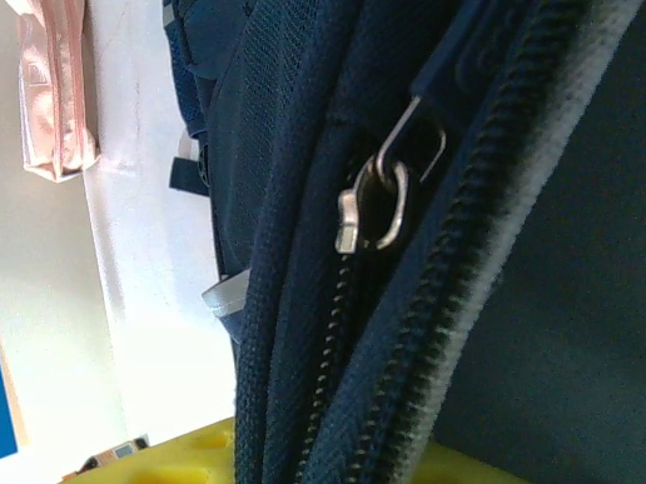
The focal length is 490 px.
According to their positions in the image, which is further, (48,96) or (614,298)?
(48,96)

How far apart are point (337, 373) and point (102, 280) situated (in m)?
0.64

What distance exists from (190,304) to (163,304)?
6.2 cm

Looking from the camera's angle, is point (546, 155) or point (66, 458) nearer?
point (546, 155)

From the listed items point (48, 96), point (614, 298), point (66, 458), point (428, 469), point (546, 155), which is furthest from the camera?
point (66, 458)

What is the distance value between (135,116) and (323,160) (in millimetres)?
461

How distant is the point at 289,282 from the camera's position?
0.06 m

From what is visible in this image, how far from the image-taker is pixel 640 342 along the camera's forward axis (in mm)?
110

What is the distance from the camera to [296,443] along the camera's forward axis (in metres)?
0.06

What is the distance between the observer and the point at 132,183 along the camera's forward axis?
1.638 ft

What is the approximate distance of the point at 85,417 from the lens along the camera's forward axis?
63.9 cm

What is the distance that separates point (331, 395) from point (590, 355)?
8.4 centimetres

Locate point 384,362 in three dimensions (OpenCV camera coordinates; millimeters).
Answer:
(7, 13, 54)

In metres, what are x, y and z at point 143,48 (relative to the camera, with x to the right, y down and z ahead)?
(-0.162, -0.175, 0.439)

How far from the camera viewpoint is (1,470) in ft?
1.88

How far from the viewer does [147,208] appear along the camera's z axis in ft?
1.58

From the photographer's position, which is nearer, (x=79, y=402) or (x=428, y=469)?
(x=428, y=469)

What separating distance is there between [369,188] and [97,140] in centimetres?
56.2

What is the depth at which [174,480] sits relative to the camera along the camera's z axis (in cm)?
6.9

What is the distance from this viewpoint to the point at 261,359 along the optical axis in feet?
0.21

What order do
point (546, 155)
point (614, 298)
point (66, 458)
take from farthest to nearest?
point (66, 458)
point (614, 298)
point (546, 155)

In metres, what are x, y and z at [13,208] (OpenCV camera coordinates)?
(-0.387, -0.043, 0.587)

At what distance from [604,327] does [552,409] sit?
25 mm
